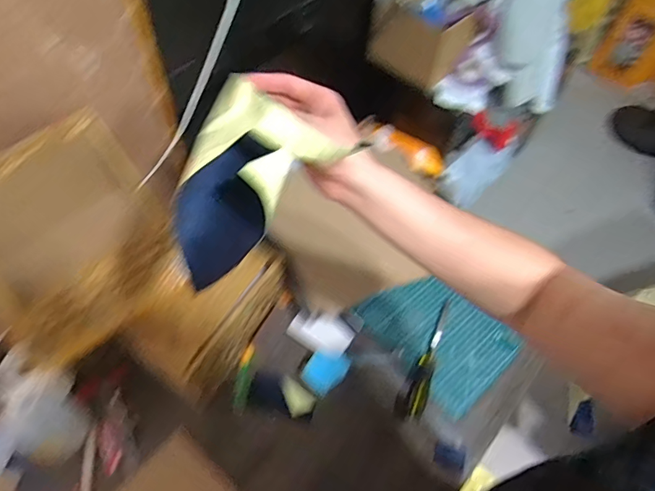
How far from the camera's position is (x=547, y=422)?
1557 millimetres

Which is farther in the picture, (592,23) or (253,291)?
(592,23)

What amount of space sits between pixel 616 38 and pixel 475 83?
1337mm

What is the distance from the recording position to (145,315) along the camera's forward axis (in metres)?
0.69

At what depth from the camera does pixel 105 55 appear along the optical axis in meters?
0.61

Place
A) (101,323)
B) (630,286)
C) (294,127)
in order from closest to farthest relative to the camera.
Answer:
(294,127), (101,323), (630,286)

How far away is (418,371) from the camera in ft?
2.79

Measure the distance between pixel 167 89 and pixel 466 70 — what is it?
0.84 m

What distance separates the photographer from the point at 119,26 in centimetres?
59.6

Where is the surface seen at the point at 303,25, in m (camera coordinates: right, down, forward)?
(-0.064, -0.597, 1.262)

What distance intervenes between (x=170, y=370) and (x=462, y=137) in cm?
113.5

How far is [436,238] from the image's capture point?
1.463 feet

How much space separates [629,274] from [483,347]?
1794mm

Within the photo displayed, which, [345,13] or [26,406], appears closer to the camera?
[26,406]

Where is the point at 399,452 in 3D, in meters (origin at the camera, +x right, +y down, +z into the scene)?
(0.118, 0.341, 0.766)

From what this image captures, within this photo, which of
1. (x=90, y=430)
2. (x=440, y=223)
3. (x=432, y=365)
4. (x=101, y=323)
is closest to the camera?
(x=440, y=223)

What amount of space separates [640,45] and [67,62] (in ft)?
8.61

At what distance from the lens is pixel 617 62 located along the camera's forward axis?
2.33 metres

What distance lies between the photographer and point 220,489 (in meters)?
0.78

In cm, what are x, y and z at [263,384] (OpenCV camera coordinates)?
(-11.4, 24.6, 81.9)

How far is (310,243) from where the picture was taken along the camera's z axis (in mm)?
827

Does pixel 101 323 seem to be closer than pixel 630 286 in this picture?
Yes

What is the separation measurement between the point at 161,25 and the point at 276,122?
0.78 m
